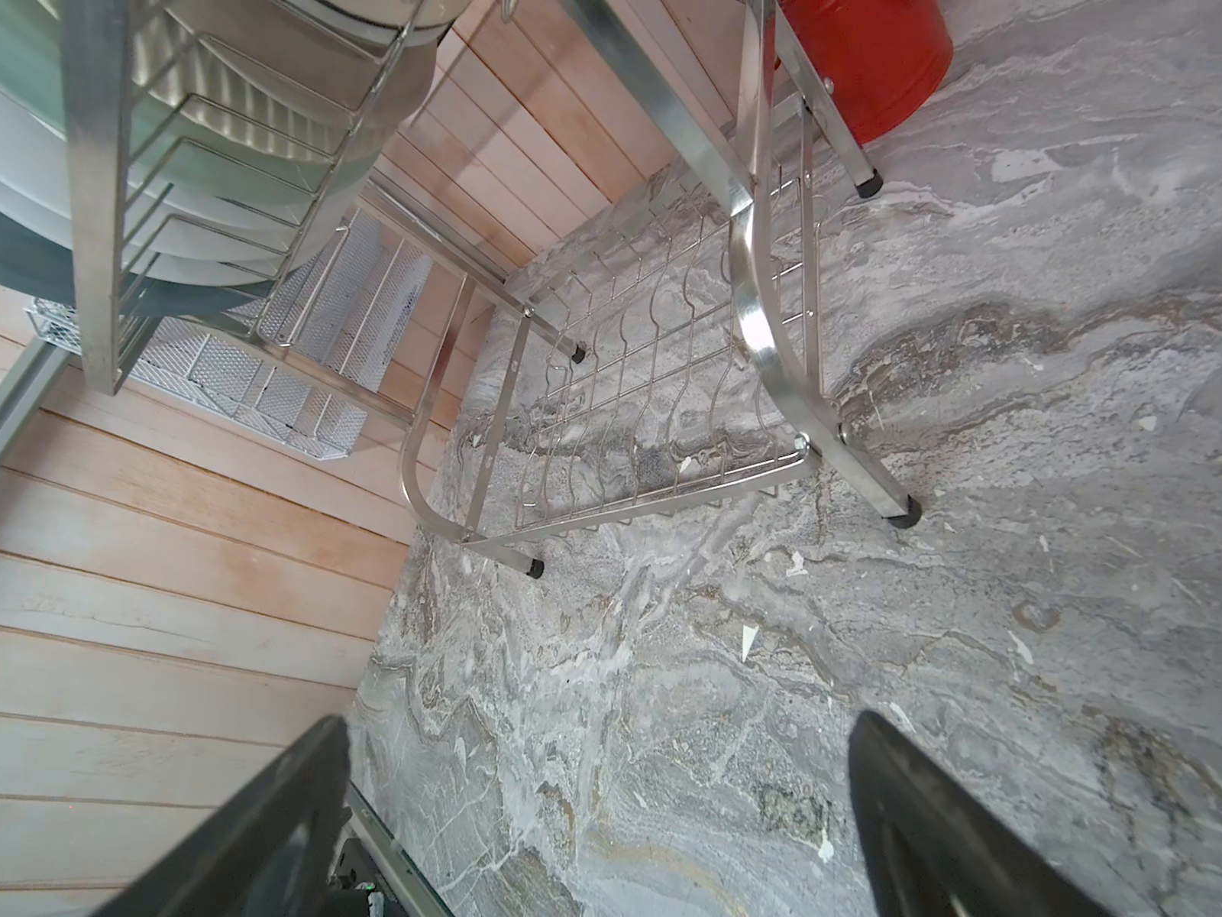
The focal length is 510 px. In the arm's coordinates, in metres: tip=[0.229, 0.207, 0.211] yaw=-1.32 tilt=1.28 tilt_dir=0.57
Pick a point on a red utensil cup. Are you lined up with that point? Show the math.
Red utensil cup: pixel (874, 63)
Spot straight below the gripper: (957, 815)
Error right in the picture: about 0.124 m (measured parallel to the ground, though from here the point appears left of the landing spot)
Error up in the picture: about 0.376 m
Picture right, in the arm's axes = (cos(yaw), sin(yaw)) = (cos(-1.32), sin(-1.32)) = (0.248, -0.969)
Picture up, in the arm's axes = (-sin(yaw), cos(yaw)) = (0.969, 0.248)
Move = error right * picture right + error up * picture up = 0.124 * (0.248, -0.969) + 0.376 * (0.969, 0.248) = (0.395, -0.027) m
New position = tip + move = (0.229, 0.207) + (0.395, -0.027) = (0.624, 0.180) m
Length of the move = sqrt(0.395^2 + (-0.027)^2) = 0.396 m
Lined up (within 0.02 m)? 0.396 >= 0.02, so no
